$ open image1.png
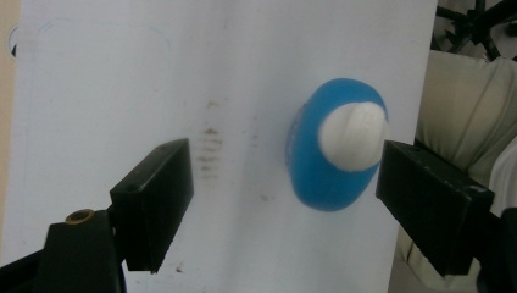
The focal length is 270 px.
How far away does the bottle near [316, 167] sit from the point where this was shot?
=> approx. 14.7 cm
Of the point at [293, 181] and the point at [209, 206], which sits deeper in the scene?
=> the point at [209, 206]
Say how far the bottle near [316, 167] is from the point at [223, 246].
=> approx. 22.5 cm
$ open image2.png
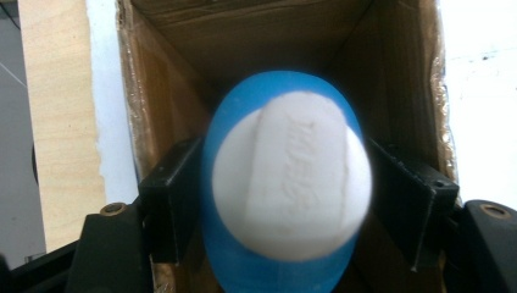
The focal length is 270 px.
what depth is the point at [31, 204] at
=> approx. 92.3 cm
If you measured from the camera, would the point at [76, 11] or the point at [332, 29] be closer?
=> the point at [332, 29]
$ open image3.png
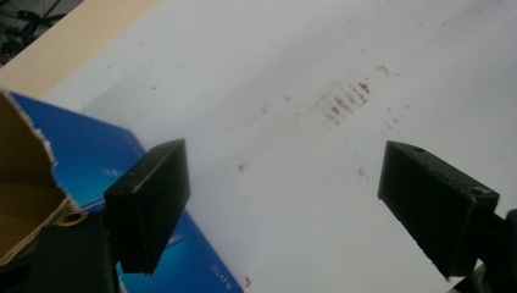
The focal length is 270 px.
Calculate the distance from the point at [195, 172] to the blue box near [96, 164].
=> approx. 12.4 cm
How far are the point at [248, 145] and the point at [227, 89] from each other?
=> approx. 7.6 cm
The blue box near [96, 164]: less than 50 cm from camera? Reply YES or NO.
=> YES
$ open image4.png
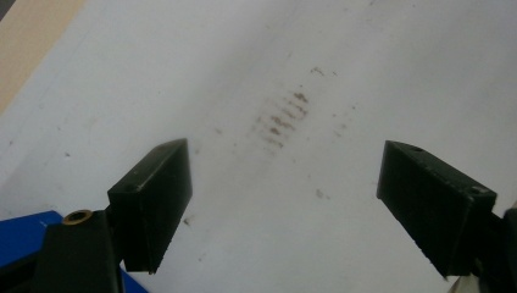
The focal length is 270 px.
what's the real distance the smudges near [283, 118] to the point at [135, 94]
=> approx. 16.5 cm
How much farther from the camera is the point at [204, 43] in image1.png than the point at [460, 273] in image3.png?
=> 24.8 cm
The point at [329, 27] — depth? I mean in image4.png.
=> approx. 28.3 cm
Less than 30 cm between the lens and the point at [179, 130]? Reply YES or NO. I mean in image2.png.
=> YES
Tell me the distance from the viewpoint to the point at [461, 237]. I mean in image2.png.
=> approx. 6.1 cm
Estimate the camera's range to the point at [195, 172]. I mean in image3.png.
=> approx. 32.7 cm
